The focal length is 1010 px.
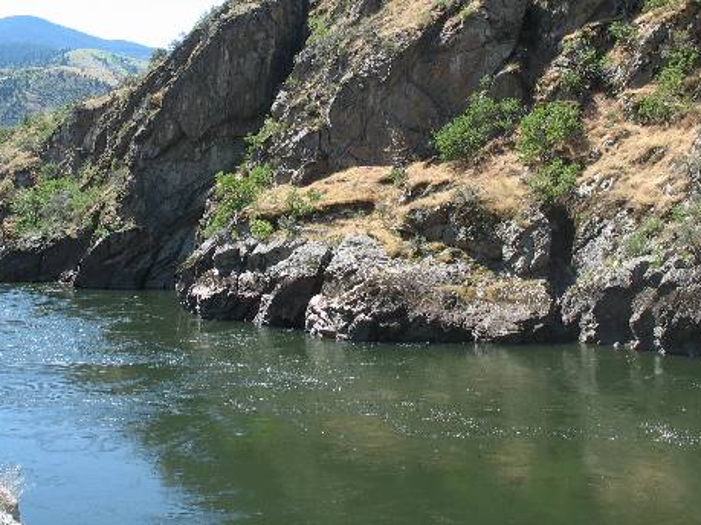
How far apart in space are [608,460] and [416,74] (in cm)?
3474

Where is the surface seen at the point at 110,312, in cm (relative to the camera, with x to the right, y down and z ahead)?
(-1219, 252, 5134)

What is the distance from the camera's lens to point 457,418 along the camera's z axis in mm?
27299

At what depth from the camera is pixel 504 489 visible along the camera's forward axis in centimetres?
2108

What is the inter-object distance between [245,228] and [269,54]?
1814cm

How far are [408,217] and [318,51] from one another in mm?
18777

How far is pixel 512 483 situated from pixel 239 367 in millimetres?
15631

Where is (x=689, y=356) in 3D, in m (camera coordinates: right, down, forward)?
(11.82, 3.28, 35.54)

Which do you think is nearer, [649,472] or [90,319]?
[649,472]

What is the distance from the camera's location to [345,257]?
4378 cm

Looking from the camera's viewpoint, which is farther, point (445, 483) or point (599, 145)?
point (599, 145)

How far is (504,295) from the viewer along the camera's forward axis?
40.9 meters

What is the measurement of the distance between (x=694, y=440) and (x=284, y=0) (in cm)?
4663

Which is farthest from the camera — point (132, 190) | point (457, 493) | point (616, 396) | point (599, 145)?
point (132, 190)

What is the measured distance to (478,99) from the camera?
5211 centimetres

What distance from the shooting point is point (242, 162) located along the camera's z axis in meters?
63.7

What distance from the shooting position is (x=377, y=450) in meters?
24.1

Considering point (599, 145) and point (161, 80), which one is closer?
point (599, 145)

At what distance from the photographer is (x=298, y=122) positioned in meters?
57.8

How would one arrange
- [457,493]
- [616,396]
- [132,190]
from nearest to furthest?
[457,493]
[616,396]
[132,190]

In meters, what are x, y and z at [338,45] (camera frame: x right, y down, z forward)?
(-0.72, -12.77, 59.46)

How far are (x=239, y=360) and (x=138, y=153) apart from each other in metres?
33.2

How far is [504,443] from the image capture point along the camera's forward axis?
24782mm
